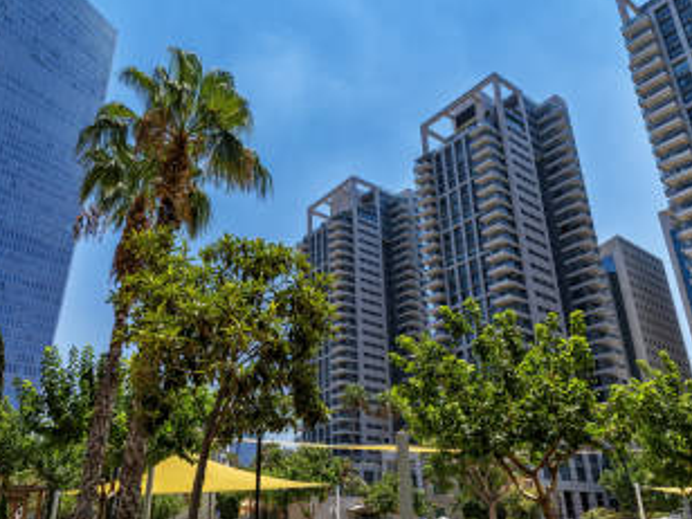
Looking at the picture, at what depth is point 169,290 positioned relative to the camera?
898 cm

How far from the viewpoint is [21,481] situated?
88.4ft

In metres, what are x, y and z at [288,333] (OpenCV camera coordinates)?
(-1.14, 1.41, 10.00)

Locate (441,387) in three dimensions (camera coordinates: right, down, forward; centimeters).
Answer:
(195, 281, 1186)

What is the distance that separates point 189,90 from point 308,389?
866cm

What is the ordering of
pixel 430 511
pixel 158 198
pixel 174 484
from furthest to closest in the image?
pixel 430 511
pixel 174 484
pixel 158 198

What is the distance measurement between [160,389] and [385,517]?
5058 centimetres

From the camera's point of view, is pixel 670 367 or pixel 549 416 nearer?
pixel 549 416

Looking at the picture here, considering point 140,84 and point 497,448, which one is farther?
point 140,84

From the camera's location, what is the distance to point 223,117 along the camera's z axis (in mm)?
14256

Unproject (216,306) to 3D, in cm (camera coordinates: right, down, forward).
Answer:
(-225, 83, 903)

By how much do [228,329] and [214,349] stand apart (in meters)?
0.87

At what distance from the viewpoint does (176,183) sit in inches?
544

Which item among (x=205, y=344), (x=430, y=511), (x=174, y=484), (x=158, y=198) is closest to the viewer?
(x=205, y=344)

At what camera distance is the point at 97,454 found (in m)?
13.4

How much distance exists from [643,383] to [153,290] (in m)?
13.6

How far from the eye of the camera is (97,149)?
15.6 metres

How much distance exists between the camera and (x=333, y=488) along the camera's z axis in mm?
51491

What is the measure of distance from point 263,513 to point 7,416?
32.3 m

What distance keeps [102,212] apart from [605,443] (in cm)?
1498

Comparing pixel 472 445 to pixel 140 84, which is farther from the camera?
pixel 140 84

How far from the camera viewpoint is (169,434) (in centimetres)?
1752

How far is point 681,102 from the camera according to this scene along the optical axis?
89.8m
